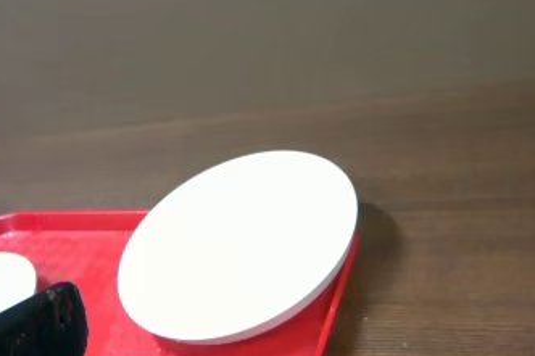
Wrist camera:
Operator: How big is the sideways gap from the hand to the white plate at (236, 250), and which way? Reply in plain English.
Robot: Measured left/right from the fingertips, the white plate at (236, 250) sits 8.1 centimetres to the left.
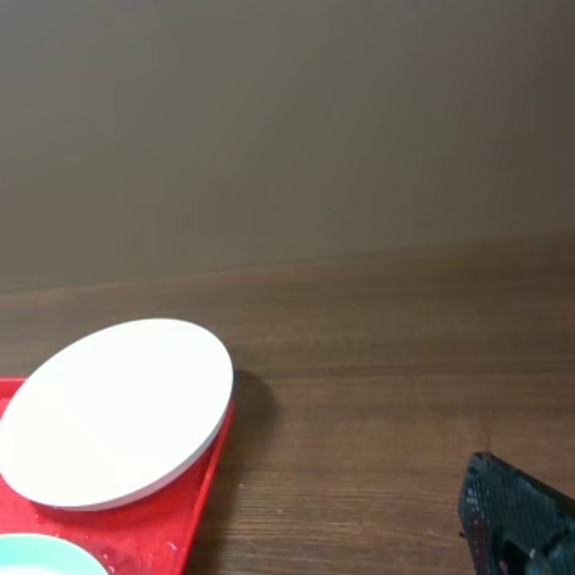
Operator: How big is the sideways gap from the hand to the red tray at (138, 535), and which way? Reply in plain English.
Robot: Measured left/right from the fingertips, the red tray at (138, 535) sits 4.6 centimetres to the left.
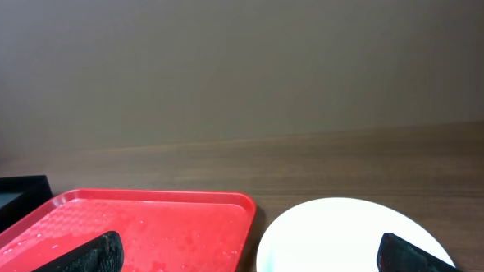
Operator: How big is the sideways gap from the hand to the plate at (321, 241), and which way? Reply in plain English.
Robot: Measured left/right from the fingertips, the plate at (321, 241) sits 8.4 centimetres to the right.
